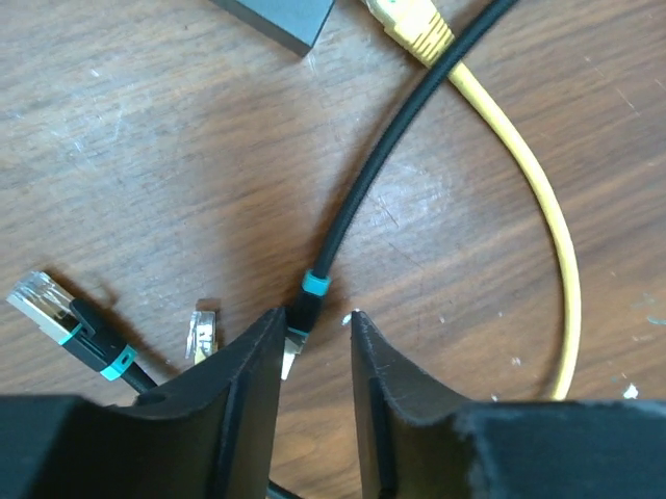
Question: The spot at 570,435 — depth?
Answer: About 0.03 m.

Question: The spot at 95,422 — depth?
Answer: About 0.04 m.

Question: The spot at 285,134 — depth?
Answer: About 0.14 m.

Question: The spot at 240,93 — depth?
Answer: About 0.13 m.

